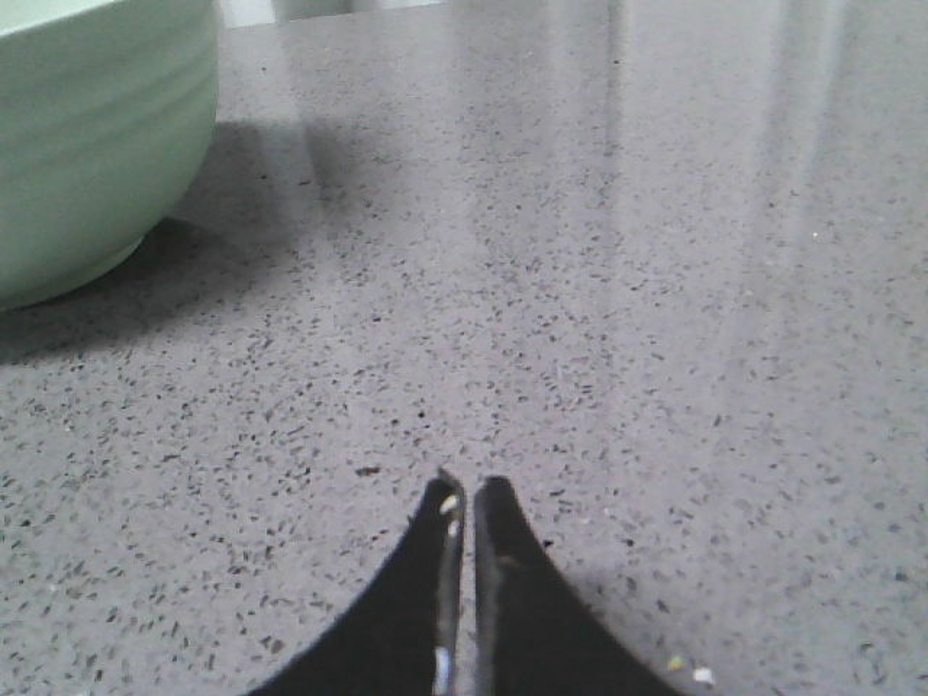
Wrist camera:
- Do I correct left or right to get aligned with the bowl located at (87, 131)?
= left
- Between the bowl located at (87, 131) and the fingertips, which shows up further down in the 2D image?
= the fingertips
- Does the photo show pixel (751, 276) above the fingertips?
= yes
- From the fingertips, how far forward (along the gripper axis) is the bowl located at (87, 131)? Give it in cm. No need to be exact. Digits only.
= 11
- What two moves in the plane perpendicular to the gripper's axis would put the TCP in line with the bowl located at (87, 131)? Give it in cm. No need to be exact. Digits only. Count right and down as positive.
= -11, -5
